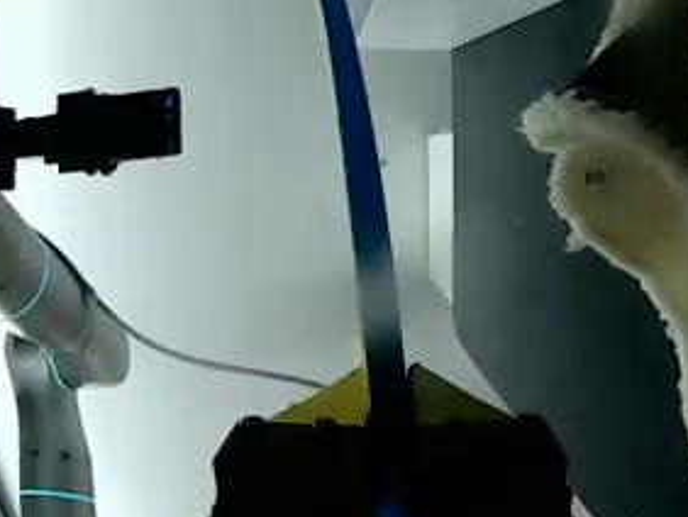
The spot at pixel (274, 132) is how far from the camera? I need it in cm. Estimated at 146.8 cm.
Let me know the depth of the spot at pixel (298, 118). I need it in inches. It's roughly 57.6 in from the lens.
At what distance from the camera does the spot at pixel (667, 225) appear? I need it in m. 0.144 m from the camera.
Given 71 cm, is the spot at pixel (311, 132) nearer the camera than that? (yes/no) no
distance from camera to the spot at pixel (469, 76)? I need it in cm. 59.3 cm from the camera.
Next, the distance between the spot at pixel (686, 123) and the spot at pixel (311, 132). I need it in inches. My estimate is 56.4 in.
